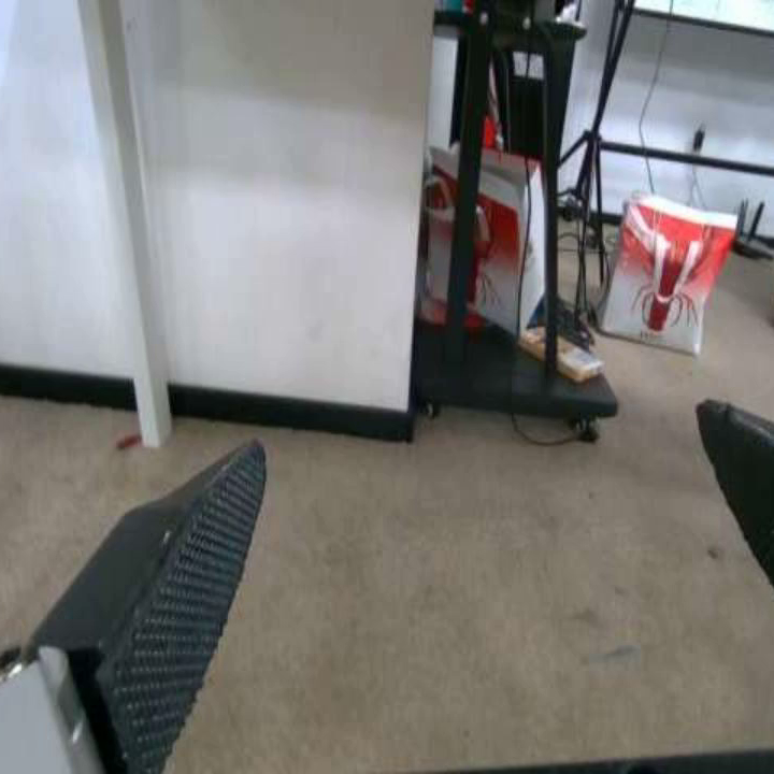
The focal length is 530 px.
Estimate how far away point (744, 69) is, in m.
2.694
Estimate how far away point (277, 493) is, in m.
0.828
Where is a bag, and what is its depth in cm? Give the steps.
Pixel: (672, 245)
Edge pixels: (617, 260), (713, 285)
Apparent span = √((713 − 617)² + (285 − 260)²) = 99 px
Real span ≈ 26.2 cm
Depth = focal length × real span / apparent span = 530 × 26.2 / 99 = 140.3 cm
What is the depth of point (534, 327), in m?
1.224
